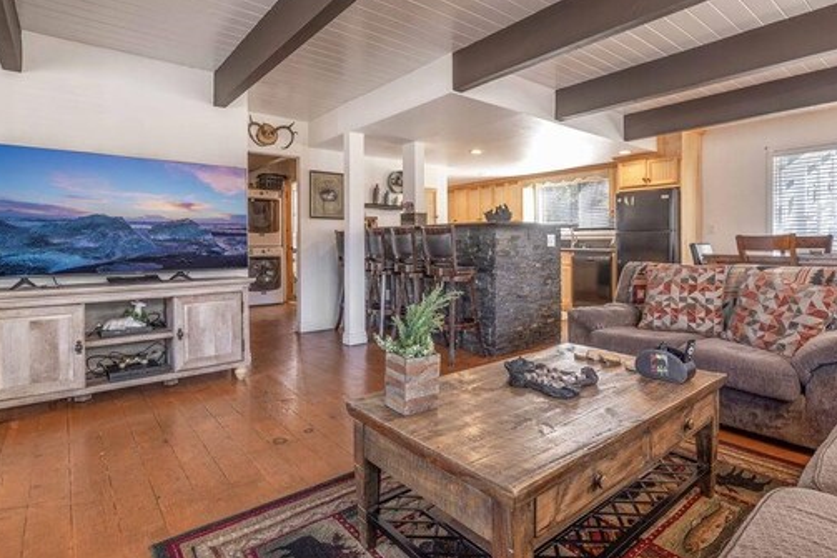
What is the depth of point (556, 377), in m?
1.737
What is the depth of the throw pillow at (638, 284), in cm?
330.5
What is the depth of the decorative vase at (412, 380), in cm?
146.3
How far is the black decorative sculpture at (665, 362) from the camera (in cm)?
179.4
